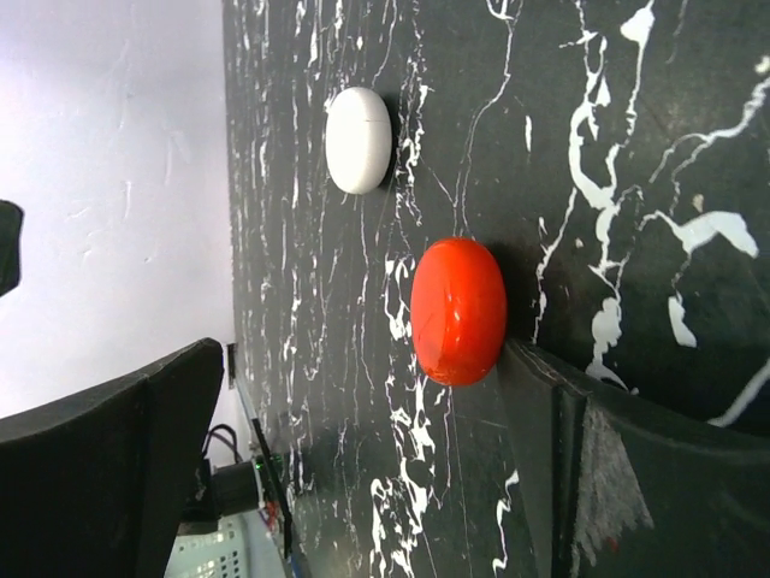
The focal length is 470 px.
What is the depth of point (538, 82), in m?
0.14
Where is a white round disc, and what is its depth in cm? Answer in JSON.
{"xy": [359, 137], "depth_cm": 21.1}
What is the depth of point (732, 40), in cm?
9.0
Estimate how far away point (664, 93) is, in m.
0.10
